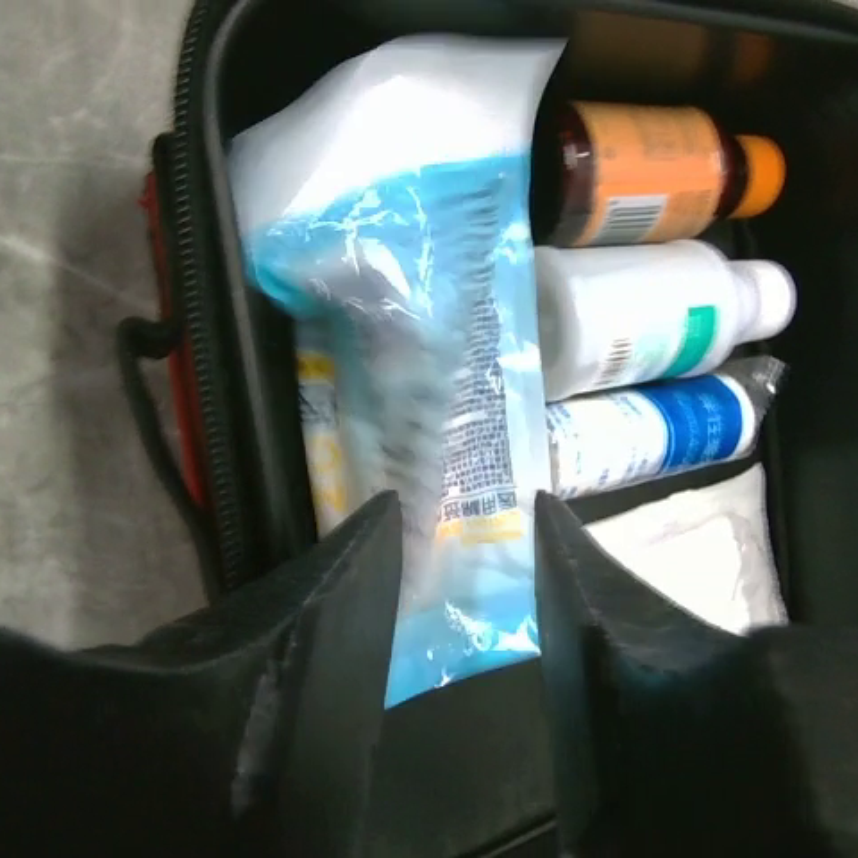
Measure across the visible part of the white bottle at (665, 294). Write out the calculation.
True span ≈ 4.1 cm
Edges: (663, 245), (670, 375)
Apparent span = sqrt((670 - 663)^2 + (375 - 245)^2) = 130 px
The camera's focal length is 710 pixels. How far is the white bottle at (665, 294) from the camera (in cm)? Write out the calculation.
Depth = focal length * true span / apparent span = 710 * 4.1 / 130 = 22.4 cm
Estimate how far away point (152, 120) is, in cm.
18.8
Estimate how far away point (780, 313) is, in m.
0.243
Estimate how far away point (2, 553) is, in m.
0.172
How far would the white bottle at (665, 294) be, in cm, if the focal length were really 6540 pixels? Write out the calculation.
Depth = focal length * true span / apparent span = 6540 * 4.1 / 130 = 206.3 cm
